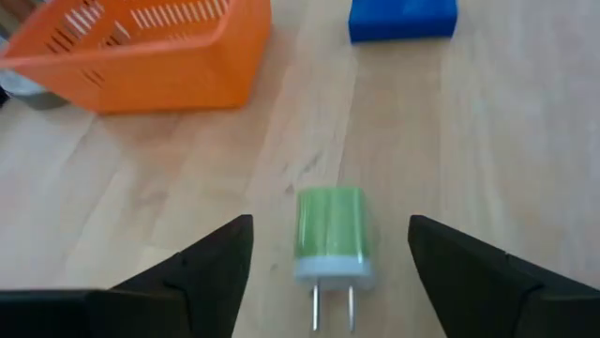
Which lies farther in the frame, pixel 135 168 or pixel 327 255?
pixel 135 168

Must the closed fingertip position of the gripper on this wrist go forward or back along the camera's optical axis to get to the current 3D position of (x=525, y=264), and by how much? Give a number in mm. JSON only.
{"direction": "back", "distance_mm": 40}

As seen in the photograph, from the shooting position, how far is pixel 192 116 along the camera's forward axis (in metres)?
0.199

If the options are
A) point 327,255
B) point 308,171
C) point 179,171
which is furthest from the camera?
point 179,171

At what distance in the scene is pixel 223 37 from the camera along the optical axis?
145mm

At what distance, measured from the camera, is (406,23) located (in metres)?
0.178

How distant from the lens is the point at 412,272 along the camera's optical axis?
123mm

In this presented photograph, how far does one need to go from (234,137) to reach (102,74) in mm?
82

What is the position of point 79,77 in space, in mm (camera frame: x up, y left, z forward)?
(56, 131, 176)

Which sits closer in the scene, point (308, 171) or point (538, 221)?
point (538, 221)

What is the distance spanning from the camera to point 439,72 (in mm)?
170

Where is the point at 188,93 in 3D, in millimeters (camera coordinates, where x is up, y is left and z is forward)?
(47, 67, 179)

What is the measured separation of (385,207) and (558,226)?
0.218ft

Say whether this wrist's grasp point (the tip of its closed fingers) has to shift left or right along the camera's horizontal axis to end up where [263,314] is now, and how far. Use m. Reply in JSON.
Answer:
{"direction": "left", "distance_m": 0.026}

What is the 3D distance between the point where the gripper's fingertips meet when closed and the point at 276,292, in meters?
0.045

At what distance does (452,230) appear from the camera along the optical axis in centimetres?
9.1

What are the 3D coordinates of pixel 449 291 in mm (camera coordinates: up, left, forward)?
(-33, -40, 83)

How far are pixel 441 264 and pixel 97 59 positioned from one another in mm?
186

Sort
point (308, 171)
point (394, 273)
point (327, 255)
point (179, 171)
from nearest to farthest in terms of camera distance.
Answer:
point (327, 255) < point (394, 273) < point (308, 171) < point (179, 171)

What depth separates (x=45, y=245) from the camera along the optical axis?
0.173 metres

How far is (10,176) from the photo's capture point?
21.1 cm

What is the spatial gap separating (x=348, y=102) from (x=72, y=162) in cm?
18.7

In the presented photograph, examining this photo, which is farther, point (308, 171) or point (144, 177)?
point (144, 177)

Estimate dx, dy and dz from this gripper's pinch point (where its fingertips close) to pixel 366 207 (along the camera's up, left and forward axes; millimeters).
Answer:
(3, -19, 31)

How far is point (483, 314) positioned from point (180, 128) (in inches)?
7.30

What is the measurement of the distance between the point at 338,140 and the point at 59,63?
159 mm

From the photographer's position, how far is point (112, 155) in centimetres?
19.8
